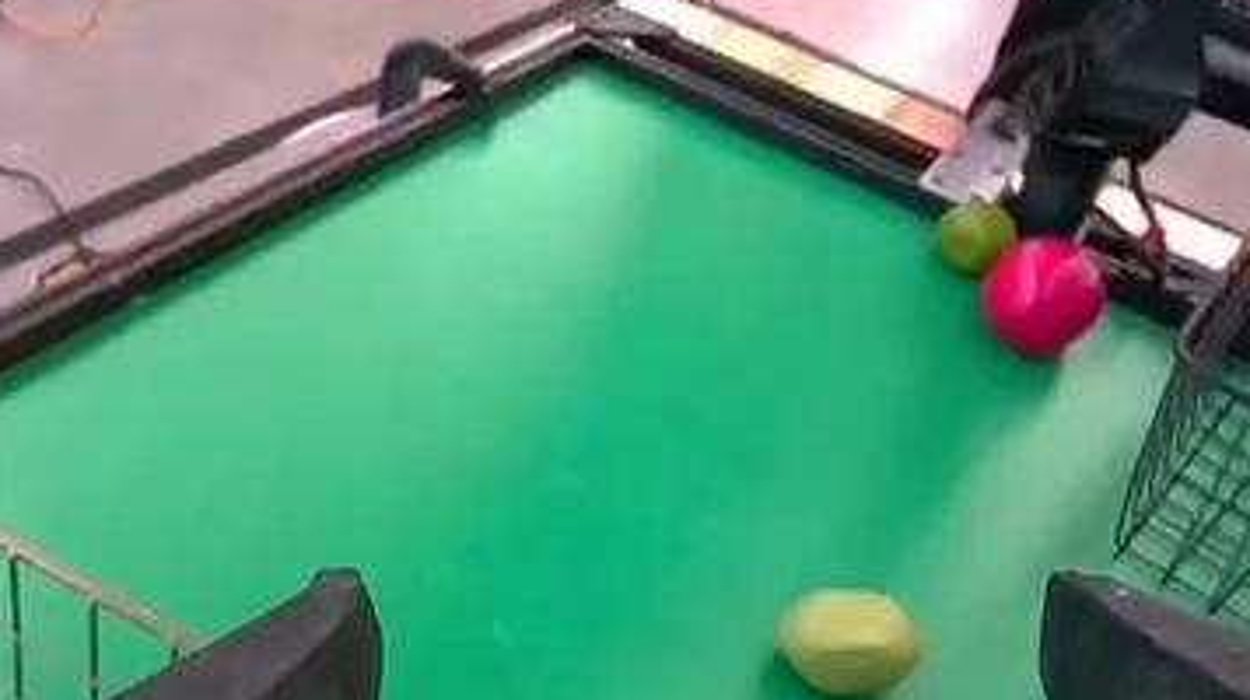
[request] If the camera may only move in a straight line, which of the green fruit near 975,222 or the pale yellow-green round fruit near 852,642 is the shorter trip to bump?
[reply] the pale yellow-green round fruit
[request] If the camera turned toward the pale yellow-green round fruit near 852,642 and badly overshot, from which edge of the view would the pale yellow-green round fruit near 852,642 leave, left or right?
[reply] left
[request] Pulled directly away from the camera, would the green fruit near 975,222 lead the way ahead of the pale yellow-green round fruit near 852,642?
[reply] yes
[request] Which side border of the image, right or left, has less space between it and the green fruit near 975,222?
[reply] right
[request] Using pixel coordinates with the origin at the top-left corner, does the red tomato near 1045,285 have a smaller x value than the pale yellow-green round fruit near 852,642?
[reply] no
